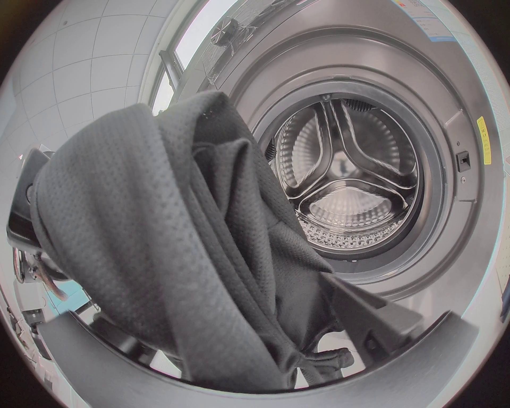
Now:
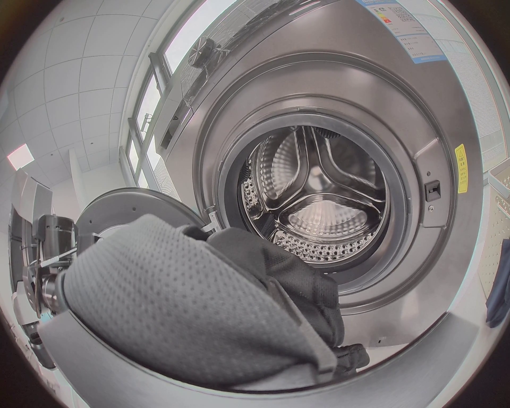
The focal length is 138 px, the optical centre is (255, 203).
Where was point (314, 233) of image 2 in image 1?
[337, 223]
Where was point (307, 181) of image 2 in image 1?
[330, 167]
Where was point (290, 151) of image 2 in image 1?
[310, 139]
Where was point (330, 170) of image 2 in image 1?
[354, 154]
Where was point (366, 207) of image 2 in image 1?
[390, 194]
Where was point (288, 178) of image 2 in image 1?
[307, 166]
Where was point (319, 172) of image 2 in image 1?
[343, 158]
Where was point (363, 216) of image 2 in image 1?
[387, 205]
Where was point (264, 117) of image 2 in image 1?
[295, 87]
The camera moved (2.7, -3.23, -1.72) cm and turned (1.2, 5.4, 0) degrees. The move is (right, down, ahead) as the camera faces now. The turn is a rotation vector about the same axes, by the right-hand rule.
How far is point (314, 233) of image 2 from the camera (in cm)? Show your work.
Match in image 1: (337, 223)
Lens distortion: too large to triangulate
Estimated depth ≈ 49.4 cm
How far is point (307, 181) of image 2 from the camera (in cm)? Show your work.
Match in image 1: (330, 167)
Lens distortion: too large to triangulate
Estimated depth ≈ 44.3 cm
